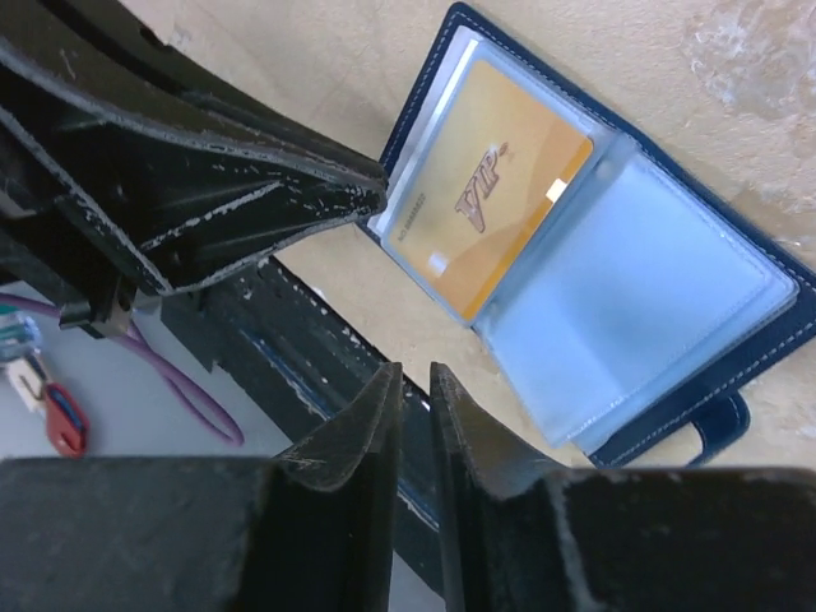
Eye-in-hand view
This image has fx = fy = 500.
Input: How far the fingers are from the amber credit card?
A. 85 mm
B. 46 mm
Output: A
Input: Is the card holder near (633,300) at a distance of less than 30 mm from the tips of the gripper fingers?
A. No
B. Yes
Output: A
